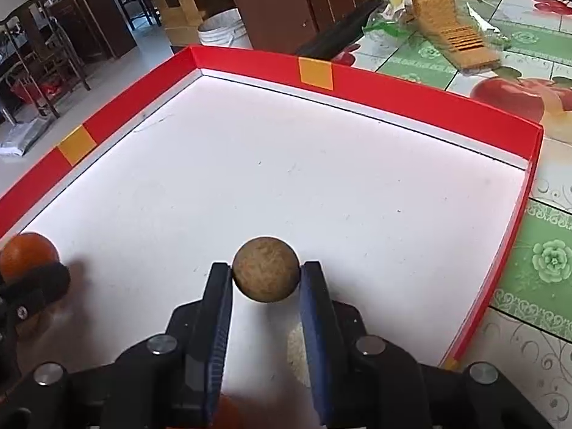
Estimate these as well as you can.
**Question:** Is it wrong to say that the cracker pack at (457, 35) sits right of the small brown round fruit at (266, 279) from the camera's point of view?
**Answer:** no

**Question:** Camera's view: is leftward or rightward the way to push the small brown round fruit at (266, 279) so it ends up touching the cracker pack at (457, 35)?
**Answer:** rightward

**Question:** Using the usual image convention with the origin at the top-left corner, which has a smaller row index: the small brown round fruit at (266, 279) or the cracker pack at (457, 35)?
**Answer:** the cracker pack

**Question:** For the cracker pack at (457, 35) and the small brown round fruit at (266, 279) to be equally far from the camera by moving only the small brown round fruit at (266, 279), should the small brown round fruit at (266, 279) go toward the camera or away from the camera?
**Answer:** away from the camera

